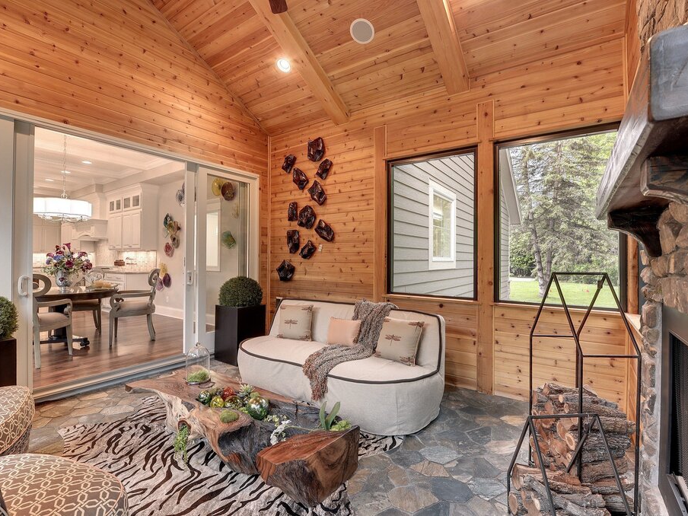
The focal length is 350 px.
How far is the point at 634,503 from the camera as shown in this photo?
1.52m

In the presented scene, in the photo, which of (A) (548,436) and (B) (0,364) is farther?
(B) (0,364)

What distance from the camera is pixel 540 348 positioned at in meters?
3.24

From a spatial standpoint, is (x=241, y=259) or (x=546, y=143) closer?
(x=546, y=143)

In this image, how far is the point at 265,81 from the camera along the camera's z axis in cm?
444

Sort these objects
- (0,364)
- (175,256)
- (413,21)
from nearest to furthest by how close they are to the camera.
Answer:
(0,364) < (413,21) < (175,256)

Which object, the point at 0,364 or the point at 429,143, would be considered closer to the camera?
the point at 0,364

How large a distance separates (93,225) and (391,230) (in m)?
7.06

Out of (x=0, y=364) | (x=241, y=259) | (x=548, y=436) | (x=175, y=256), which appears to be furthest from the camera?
(x=175, y=256)

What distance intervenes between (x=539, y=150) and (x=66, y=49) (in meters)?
4.51

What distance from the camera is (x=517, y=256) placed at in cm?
345

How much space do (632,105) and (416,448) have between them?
2.31 meters

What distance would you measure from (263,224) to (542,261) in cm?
361

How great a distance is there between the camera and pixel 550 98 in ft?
10.5

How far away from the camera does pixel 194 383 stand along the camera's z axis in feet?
8.01

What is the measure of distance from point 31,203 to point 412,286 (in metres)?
3.79

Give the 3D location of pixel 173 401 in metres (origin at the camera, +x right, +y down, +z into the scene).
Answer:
(-1.14, 0.96, 2.31)

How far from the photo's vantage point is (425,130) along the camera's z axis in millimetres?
3878

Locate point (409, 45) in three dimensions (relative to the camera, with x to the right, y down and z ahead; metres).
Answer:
(0.64, -2.12, 3.52)

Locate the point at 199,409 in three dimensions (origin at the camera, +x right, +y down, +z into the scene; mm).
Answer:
(-860, 903, 2066)

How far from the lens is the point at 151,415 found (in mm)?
2826

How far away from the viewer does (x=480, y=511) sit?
1811mm

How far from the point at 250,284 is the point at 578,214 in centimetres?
360
